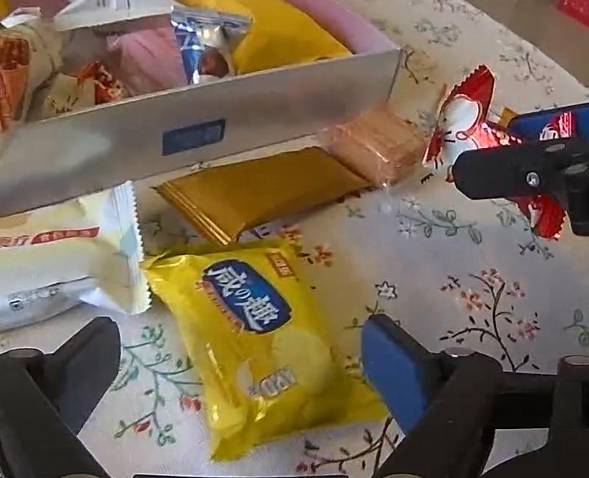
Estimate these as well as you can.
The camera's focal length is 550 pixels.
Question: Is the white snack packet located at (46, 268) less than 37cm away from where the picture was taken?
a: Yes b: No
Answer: a: Yes

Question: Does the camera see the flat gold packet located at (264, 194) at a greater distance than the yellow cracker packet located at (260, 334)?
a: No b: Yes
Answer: b: Yes

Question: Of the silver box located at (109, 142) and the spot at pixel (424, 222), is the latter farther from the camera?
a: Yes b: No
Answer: a: Yes

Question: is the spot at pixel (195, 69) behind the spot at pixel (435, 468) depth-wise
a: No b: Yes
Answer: b: Yes

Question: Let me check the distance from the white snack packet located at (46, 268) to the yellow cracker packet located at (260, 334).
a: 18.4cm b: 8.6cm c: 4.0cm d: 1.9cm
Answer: b: 8.6cm

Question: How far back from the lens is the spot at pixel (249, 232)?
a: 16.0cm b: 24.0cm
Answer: b: 24.0cm

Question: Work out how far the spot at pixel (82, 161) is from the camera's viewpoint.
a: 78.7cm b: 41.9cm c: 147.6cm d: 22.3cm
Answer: d: 22.3cm

